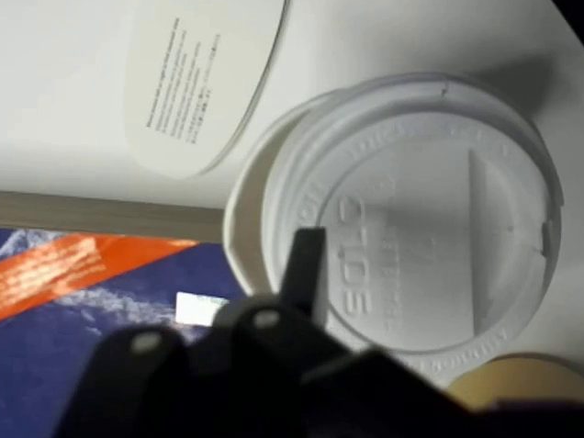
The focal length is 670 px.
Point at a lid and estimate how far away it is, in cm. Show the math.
Position in the image: (413, 168)
Edge pixels: (275, 160), (551, 269)
Size in the image = √((551 − 275)² + (269 − 160)²) = 297 px
True size ≈ 8.4 cm
Distance from the camera = focal length × true size / size in the image = 670 × 8.4 / 297 = 18.9 cm
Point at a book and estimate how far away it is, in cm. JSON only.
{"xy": [26, 272], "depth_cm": 29.5}
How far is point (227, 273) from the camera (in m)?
0.29
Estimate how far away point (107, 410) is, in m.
0.09
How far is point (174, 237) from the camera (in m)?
0.29
